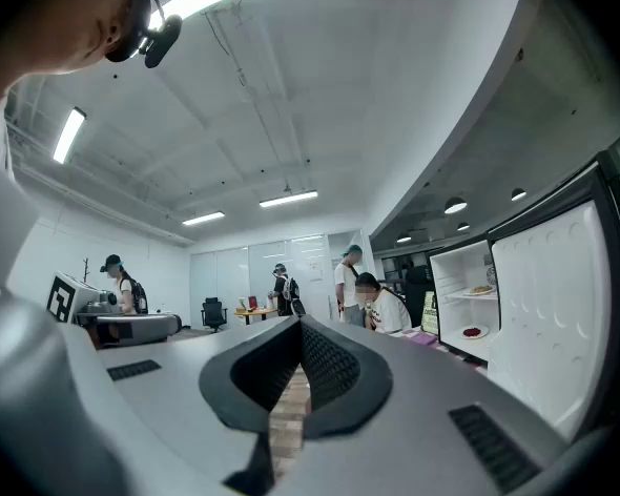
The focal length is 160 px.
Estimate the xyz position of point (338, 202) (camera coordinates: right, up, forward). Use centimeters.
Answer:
(82.0, 128.4, 434.9)

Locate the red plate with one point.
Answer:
(473, 331)

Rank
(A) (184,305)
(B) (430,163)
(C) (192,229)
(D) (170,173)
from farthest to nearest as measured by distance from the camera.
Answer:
1. (C) (192,229)
2. (A) (184,305)
3. (D) (170,173)
4. (B) (430,163)

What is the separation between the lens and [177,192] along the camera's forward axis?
11.177ft

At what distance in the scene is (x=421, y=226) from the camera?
5.175 metres

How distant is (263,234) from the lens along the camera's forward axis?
4351 millimetres

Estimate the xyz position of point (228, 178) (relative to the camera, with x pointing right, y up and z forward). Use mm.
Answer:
(-1971, 1691, 3388)

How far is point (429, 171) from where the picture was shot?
4.861ft

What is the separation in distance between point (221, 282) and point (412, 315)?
447.2 cm

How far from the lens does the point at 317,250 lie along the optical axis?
4.082m

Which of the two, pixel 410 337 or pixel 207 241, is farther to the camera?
pixel 207 241

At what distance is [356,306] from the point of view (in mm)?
1628

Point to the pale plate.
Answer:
(481,290)

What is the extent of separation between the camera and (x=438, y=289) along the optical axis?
63.5cm

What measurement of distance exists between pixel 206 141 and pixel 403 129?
3.286 m

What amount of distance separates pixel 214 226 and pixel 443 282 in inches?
219.33

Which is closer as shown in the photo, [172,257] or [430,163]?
[430,163]

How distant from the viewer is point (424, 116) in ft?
3.781

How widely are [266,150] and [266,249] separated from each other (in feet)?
8.098
